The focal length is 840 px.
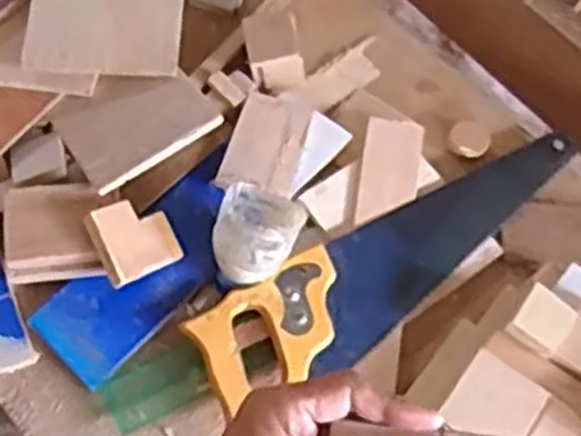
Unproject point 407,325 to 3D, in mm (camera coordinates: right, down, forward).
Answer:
(94, 88, 725)

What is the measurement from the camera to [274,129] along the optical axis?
75.7cm

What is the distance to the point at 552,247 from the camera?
0.777 metres

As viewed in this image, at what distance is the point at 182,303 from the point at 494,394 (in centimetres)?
25.0

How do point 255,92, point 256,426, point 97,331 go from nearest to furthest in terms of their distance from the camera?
point 256,426 < point 97,331 < point 255,92

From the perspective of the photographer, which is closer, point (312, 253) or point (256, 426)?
point (256, 426)

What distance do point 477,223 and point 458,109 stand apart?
0.122 meters

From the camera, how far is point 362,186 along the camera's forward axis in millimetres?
753

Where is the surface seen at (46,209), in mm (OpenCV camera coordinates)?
(-199, -7, 668)

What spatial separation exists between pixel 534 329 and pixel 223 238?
0.812 feet

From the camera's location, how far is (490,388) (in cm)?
67.2

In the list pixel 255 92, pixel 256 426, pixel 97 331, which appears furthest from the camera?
pixel 255 92

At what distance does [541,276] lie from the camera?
0.746m

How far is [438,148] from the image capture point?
31.71 inches

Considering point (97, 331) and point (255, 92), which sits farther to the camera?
point (255, 92)

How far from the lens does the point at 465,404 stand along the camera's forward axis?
659 millimetres

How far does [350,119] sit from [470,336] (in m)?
0.224

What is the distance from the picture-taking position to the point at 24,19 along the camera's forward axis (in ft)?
2.420

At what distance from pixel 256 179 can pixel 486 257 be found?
8.16 inches

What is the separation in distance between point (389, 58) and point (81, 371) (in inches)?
16.57

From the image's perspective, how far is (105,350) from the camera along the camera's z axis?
673 mm

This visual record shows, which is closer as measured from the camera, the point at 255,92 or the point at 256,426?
the point at 256,426

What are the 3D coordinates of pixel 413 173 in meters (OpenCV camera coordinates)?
(0.107, -0.041, 0.769)
